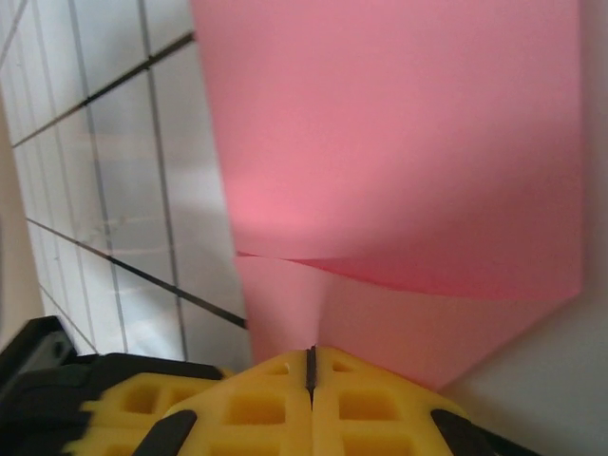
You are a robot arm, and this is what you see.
Input: Is the spot at pixel (37, 430) more remote from the camera than the spot at pixel (368, 15)? (Y/N)
Output: Y
Input: Tell me the distance from the camera to the spot at pixel (355, 380).
Output: 7.3 centimeters, roughly.
Input: How distant is the spot at pixel (37, 430) from the spot at pixel (39, 229)?
Output: Looks like 45.2 centimeters.
Input: The spot at pixel (376, 408) is how far from the camera?
Output: Roughly 7.1 centimeters from the viewpoint.
